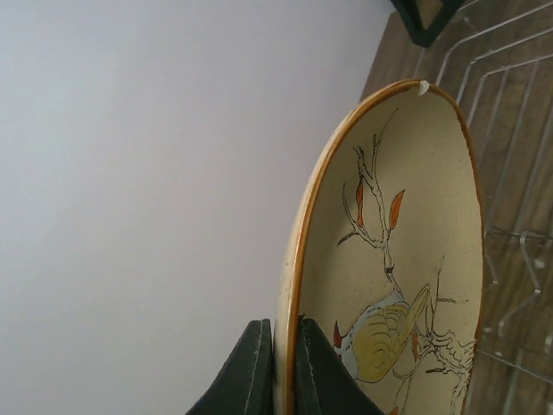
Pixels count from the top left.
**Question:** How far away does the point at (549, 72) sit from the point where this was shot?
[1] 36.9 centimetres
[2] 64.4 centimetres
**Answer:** 1

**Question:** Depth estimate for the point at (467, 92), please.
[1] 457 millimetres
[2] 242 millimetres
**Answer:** 1

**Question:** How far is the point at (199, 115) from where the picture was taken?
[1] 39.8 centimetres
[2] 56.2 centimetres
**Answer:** 2

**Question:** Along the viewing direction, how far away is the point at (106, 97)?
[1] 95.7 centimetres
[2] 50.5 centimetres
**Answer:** 2

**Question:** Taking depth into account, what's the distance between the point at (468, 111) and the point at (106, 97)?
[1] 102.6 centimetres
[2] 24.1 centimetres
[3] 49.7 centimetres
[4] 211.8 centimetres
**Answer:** 3

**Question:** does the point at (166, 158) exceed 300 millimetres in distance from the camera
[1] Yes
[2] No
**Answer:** 1

